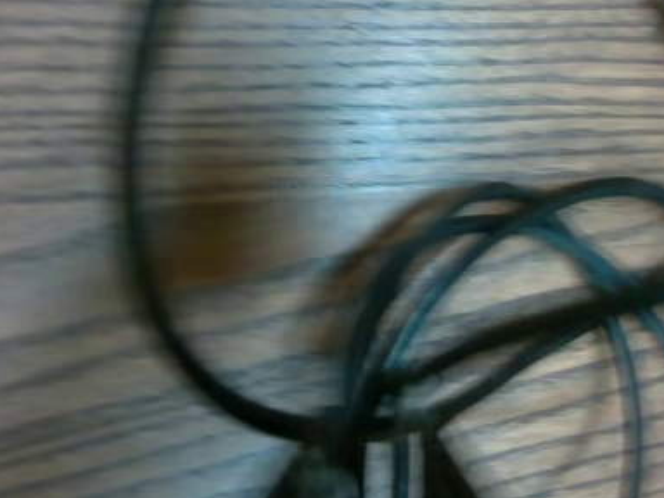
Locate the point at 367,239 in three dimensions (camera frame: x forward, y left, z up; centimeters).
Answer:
(13.5, -0.9, 0.2)

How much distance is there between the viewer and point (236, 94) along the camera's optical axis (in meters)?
0.128

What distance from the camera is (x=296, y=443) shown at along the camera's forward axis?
13.9 cm

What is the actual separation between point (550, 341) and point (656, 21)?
0.286ft

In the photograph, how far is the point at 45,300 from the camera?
12.9cm

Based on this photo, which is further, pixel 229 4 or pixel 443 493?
pixel 229 4

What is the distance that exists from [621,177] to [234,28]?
0.336ft

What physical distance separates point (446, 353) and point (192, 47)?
0.094 metres

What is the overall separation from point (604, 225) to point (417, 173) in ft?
0.171

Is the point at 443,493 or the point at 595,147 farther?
the point at 595,147

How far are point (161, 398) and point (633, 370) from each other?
122 millimetres

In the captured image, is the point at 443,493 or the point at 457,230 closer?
the point at 443,493

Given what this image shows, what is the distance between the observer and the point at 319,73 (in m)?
0.129

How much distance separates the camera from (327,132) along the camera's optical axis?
0.430 feet

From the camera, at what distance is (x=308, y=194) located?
0.434ft

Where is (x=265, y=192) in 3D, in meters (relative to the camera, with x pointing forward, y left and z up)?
(0.131, 0.015, 0.013)

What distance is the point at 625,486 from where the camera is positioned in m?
0.150

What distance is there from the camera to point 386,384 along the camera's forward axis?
5.46 inches

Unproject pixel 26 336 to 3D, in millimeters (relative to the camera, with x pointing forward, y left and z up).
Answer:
(130, 67, -19)

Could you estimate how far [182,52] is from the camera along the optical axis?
0.413 ft

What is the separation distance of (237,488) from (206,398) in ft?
0.078
